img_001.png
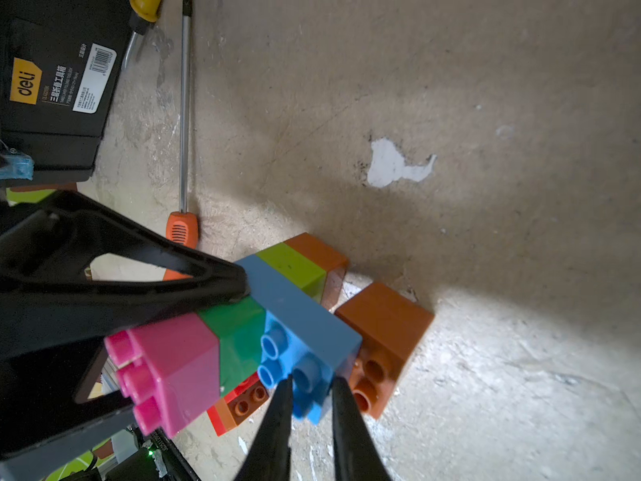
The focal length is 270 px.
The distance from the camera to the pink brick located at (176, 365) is 7.9cm.
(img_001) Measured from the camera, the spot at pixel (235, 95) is 17.8cm away.
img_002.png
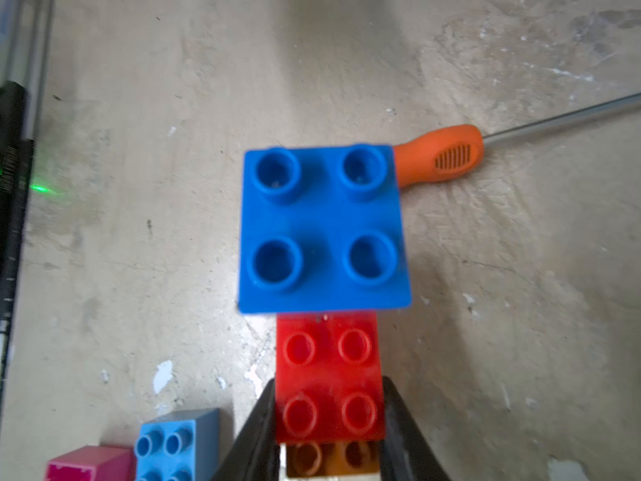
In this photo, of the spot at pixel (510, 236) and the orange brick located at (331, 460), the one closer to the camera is the orange brick located at (331, 460).
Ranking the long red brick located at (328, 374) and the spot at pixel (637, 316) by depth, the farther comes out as the spot at pixel (637, 316).
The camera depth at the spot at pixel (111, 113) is 23.8cm.
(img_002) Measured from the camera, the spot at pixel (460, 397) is 12.1cm away.
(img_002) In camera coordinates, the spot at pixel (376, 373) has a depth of 7.6cm.
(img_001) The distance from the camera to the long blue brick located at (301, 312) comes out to 10.4cm.
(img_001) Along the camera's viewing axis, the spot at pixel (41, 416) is 8.7cm out.
